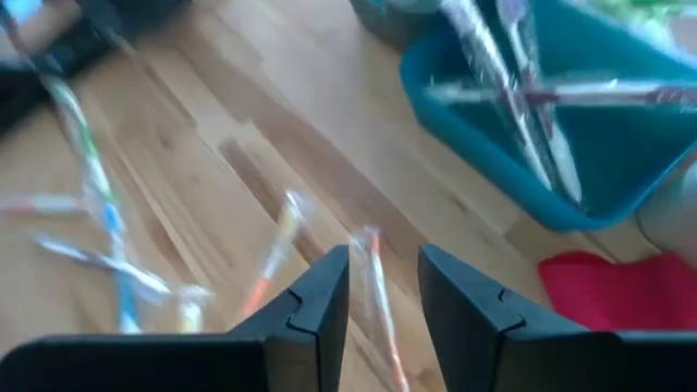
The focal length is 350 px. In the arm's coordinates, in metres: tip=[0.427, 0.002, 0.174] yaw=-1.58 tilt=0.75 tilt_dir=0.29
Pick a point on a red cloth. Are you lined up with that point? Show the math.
Red cloth: pixel (637, 295)
Going straight down, the gripper lands at: (429, 297)
Gap right in the picture: about 0.136 m
Gap up in the picture: about -0.003 m
Picture right, in the arm's axes = (cos(yaw), sin(yaw)) = (cos(-1.58), sin(-1.58)) = (-0.009, -1.000)
Picture up, in the arm's axes = (-sin(yaw), cos(yaw)) = (1.000, -0.009)
Move = gap right * picture right + gap up * picture up = 0.136 * (-0.009, -1.000) + (-0.003) * (1.000, -0.009) = (-0.004, -0.136) m
Target = tip + move = (0.427, 0.002) + (-0.004, -0.136) = (0.423, -0.134) m
Distance to move = sqrt((-0.004)^2 + (-0.136)^2) = 0.136 m
Lined up (within 0.02 m)? 0.136 >= 0.02, so no
